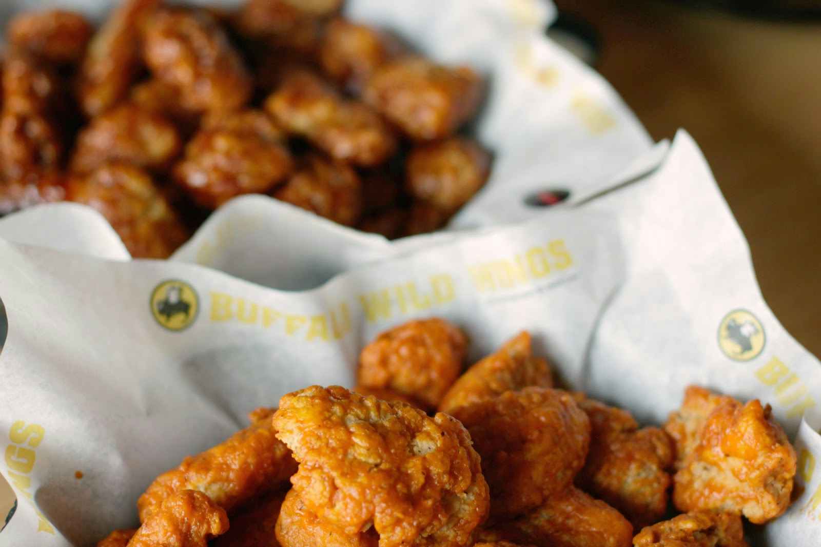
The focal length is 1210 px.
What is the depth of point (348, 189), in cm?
49.0
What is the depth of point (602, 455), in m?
0.375
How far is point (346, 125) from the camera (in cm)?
50.6
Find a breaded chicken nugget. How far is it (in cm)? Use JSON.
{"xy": [228, 470], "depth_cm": 34.9}
